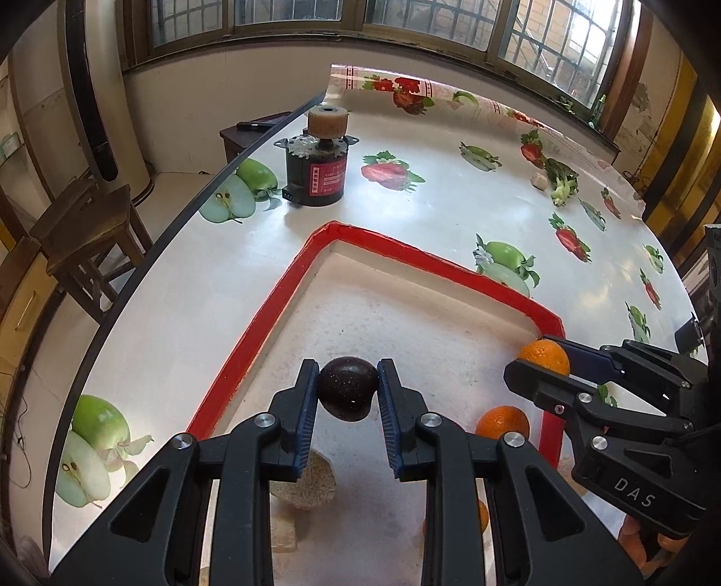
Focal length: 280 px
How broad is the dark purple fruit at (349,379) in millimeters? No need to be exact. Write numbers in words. twenty-four millimetres
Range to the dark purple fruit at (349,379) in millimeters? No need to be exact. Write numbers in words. one hundred eight millimetres
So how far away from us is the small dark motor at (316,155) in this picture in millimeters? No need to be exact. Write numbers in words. two hundred fourteen millimetres
